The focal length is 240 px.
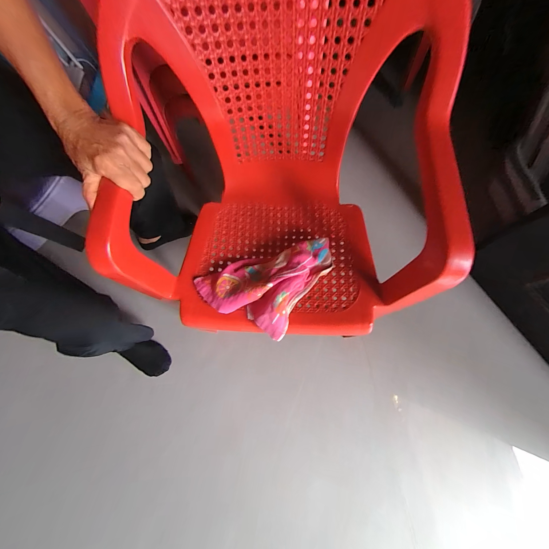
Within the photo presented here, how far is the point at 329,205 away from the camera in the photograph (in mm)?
497

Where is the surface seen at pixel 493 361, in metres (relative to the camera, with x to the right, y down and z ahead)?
(0.594, 0.237, 0.653)

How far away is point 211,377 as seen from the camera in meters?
0.783

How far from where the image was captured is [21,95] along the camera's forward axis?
453mm

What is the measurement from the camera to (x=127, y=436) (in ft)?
2.076

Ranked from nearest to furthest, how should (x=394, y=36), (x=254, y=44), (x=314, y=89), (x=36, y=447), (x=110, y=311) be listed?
(x=394, y=36), (x=254, y=44), (x=314, y=89), (x=110, y=311), (x=36, y=447)

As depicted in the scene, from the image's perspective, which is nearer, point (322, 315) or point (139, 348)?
point (322, 315)

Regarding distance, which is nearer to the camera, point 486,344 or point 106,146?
point 106,146

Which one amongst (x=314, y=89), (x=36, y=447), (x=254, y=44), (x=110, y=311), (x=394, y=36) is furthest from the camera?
(x=36, y=447)

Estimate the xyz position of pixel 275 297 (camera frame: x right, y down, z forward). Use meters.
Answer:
(0.002, 0.041, 0.416)

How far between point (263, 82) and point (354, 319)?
1.331 feet

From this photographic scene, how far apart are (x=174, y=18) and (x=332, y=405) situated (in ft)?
2.834

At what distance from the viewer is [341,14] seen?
0.972 feet

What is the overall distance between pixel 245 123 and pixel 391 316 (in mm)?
696

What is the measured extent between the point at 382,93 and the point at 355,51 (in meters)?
0.862

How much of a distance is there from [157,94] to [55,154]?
0.863ft

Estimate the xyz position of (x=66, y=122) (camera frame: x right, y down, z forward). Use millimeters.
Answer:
(-255, -186, 295)

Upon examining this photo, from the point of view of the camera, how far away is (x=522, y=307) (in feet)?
2.121

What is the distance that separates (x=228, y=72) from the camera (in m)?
0.351

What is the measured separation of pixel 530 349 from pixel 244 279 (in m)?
0.819

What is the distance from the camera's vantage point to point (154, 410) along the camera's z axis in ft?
2.310

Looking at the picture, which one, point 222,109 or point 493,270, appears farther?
point 493,270

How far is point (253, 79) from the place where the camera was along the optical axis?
363 millimetres
